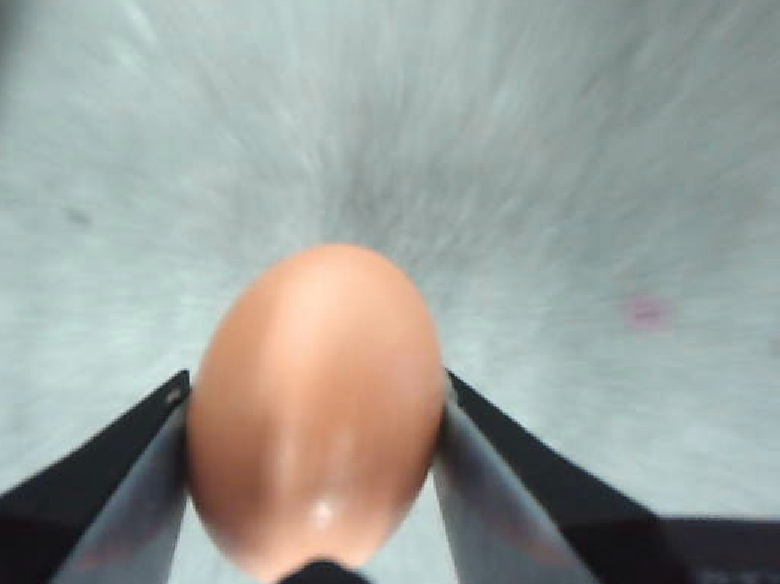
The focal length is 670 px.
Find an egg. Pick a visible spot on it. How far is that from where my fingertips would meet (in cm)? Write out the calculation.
Where the fingertips would meet: pixel (312, 387), depth ≈ 13.4 cm
Egg: pixel (316, 405), depth ≈ 9.6 cm
Forward = object depth - fingertip depth = 9.6 - 13.4 = -3.8 cm
Right of the fingertips ≈ 0.1 cm
Down from the fingertips ≈ -0.5 cm
Distance = √(forward² + right² + down²) = √((-3.8)² + 0.1² + (-0.5)²) = 3.8 cm
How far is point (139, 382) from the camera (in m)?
0.20
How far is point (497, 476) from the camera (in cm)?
9.4
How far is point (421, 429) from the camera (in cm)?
10.5
